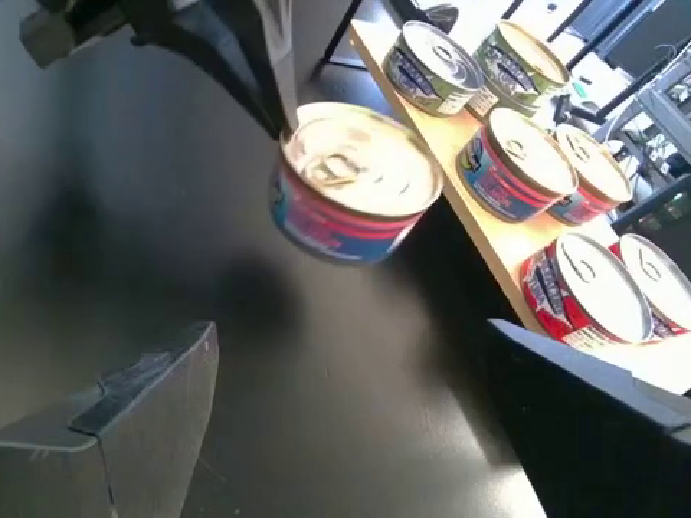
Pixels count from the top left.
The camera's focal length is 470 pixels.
[request] how far away is point 647,112 from the held tin at 354,182
[reply] The distance is about 312.6 cm.
[request] how far away is point 228,61 from point 256,337
[reply] The distance is about 14.3 cm.
[request] how far away is point 480,320 from point 17,291
[reply] The distance is about 30.3 cm.
